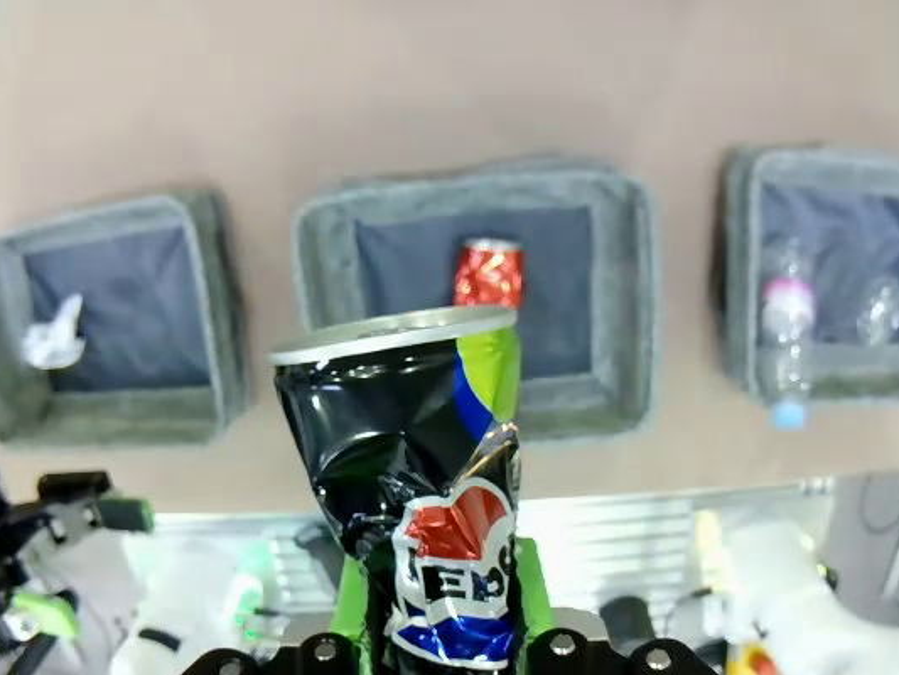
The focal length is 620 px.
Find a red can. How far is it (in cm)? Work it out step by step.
Location: (489, 277)
Endpoints: (457, 270), (521, 274)
Size in pixels = √((521 - 457)² + (274 - 270)²) = 64 px
Real size ≈ 5.3 cm
Depth = focal length · real size / size in pixels = 620 · 5.3 / 64 = 51.3 cm
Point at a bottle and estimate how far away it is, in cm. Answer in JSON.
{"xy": [790, 302], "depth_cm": 44.4}
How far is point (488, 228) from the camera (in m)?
0.517
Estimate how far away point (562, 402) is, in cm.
57.2
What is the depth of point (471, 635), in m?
0.121
